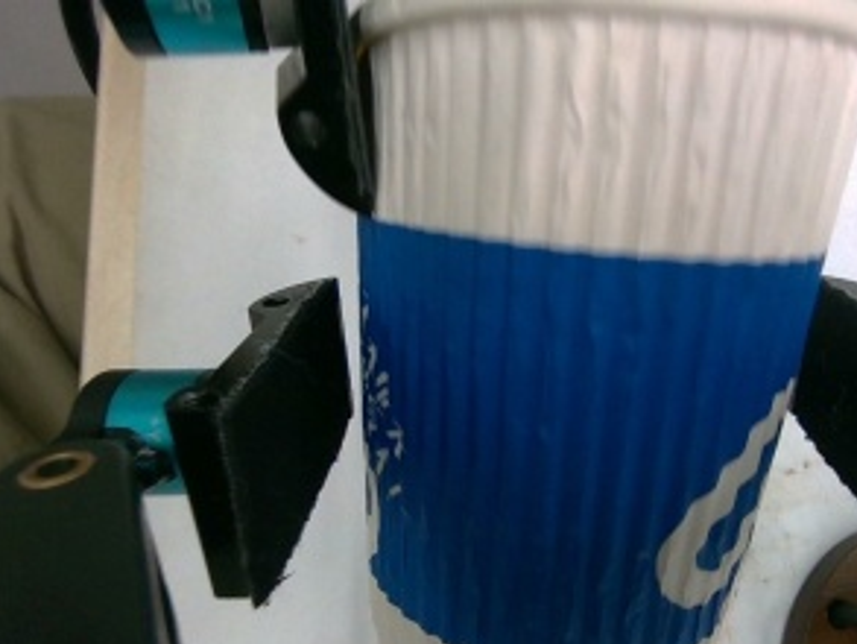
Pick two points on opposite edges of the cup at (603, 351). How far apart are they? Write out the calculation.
Physical span ≈ 4.9 cm
Endpoints: (364, 351), (799, 351)
Span in pixels = 799 − 364 = 435 px
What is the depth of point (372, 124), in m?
0.070
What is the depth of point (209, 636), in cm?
16.1
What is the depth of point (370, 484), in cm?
8.1
